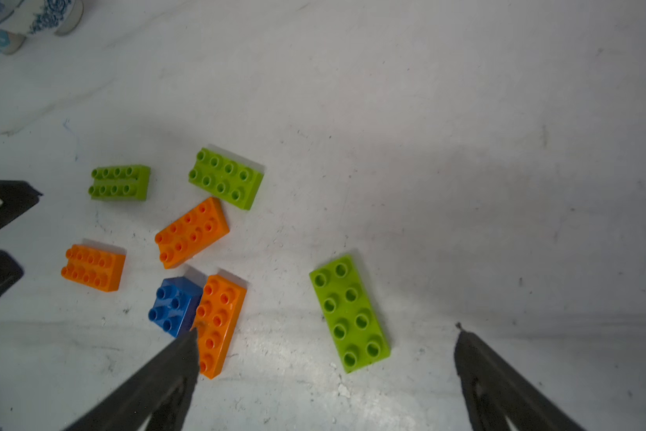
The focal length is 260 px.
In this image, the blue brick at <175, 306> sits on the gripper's left.
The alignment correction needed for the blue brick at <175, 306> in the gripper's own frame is 12.5 centimeters to the left and 7.7 centimeters down.
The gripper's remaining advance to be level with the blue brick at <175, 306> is 8.5 centimeters.
